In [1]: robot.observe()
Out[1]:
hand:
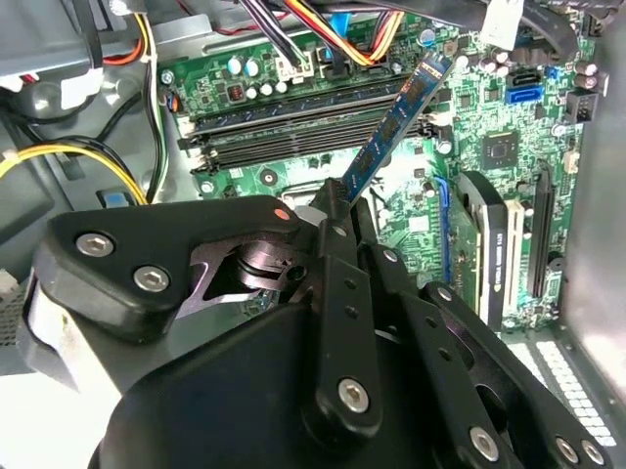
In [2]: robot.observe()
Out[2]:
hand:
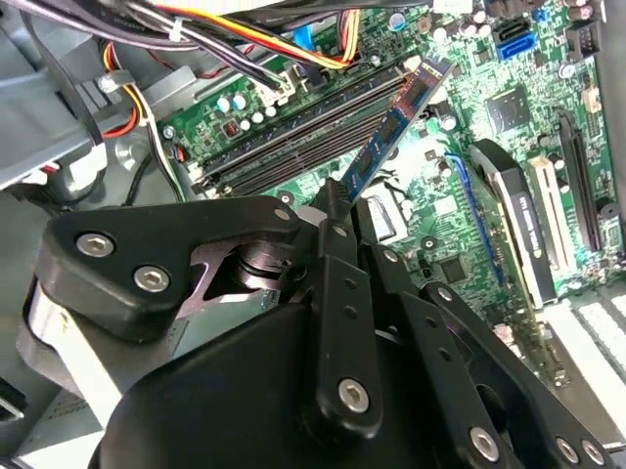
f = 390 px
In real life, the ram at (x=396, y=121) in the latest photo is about 62 mm long.
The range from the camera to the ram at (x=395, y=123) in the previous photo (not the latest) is 154 mm.
